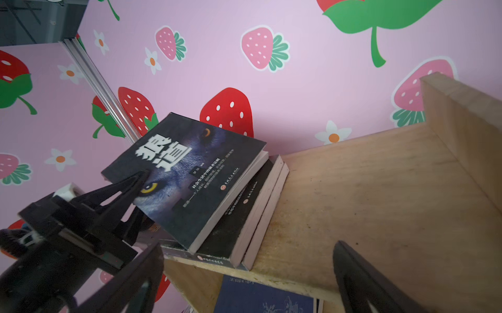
If an ultrasonic sensor beside the lens pinged both, which echo would return first: the navy book at pixel (x=244, y=296) or the black book at pixel (x=203, y=161)?
A) the navy book
B) the black book
Answer: B
In the camera's view, shifting the gripper which way, right or left, would narrow the sideways gap to the black book at pixel (x=203, y=161)?
A) left
B) right
Answer: A
